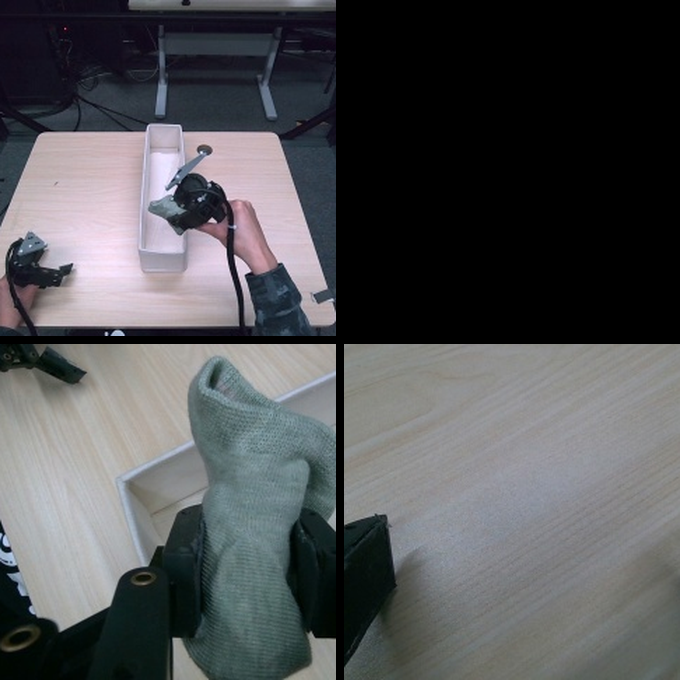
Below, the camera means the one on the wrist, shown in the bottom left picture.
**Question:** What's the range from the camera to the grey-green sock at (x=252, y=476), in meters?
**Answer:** I'd say 0.084 meters.

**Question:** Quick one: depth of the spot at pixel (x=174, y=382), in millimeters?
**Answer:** Estimated at 326 millimeters.

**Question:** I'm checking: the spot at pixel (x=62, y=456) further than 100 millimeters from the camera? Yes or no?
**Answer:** yes

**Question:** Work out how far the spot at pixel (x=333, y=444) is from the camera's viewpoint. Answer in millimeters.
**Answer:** 86 millimeters.

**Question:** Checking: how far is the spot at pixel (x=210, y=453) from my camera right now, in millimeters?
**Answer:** 91 millimeters.

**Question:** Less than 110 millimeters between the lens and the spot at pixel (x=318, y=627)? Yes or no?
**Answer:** yes

